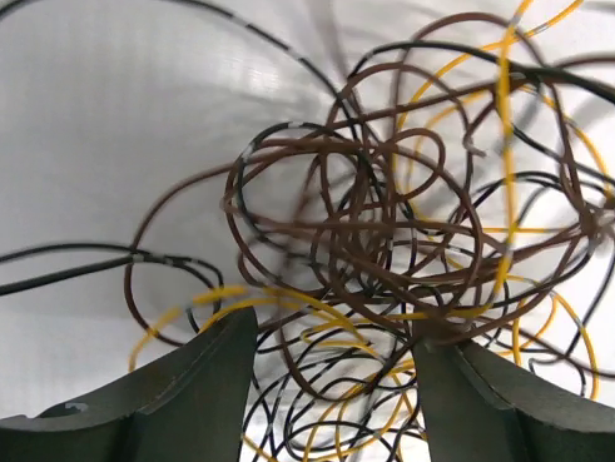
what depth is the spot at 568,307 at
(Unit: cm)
roughly 18.7 cm
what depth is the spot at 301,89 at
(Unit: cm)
roughly 13.2 cm
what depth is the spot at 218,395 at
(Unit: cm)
roughly 10.3 cm
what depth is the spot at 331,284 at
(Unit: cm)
roughly 14.8 cm
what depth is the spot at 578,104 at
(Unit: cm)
roughly 15.7 cm
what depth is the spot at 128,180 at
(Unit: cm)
roughly 12.7 cm
